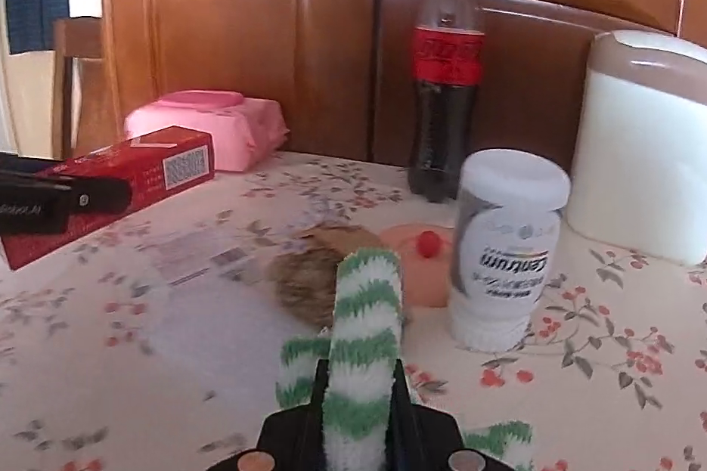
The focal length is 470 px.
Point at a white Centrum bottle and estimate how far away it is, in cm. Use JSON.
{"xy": [503, 251], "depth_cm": 22.8}
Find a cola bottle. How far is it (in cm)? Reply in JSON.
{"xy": [444, 77], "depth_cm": 37.6}
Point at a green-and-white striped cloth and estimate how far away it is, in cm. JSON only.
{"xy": [361, 364], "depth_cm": 9.9}
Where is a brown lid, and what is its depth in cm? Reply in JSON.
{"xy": [670, 70], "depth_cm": 28.6}
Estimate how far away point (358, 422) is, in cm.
9.5
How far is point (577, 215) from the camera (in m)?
0.40
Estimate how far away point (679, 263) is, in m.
0.36
